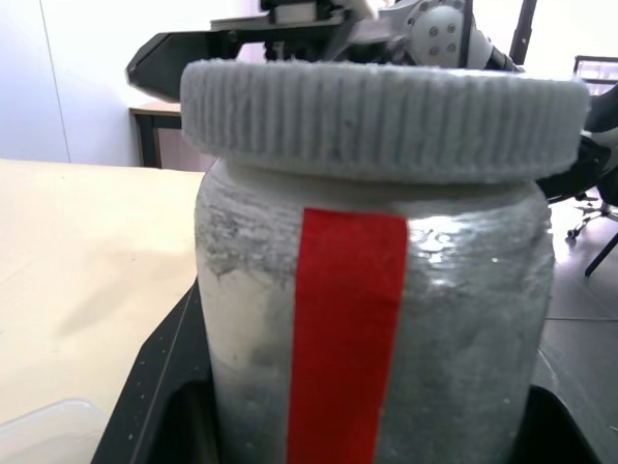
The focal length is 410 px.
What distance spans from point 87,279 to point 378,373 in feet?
1.372

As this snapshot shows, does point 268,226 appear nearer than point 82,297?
Yes

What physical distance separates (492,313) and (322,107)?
1.57 inches

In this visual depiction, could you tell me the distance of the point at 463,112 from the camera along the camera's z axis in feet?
0.174

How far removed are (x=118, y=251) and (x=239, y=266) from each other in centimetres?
45.2

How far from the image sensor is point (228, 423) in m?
0.062

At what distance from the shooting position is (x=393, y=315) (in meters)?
0.061

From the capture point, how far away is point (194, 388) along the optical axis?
0.060m

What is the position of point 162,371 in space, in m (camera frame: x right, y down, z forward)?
(-0.022, 0.021, 0.061)

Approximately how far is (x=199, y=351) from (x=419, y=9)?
9.87 inches

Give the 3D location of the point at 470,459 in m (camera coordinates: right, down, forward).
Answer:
(0.025, 0.035, 0.063)

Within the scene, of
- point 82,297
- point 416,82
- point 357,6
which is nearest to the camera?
point 416,82

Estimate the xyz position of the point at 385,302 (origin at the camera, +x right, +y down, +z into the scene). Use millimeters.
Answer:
(11, 10, 60)

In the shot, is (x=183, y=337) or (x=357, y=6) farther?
(x=357, y=6)

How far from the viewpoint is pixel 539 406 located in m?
0.063

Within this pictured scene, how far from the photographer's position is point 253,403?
6.1cm

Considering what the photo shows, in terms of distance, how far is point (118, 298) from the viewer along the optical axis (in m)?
0.380

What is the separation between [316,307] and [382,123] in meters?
0.027

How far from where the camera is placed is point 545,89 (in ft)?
0.177

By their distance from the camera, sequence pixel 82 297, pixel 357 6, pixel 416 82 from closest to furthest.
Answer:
pixel 416 82 → pixel 357 6 → pixel 82 297

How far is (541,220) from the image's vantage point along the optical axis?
6.5 cm

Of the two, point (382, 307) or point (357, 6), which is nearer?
point (382, 307)
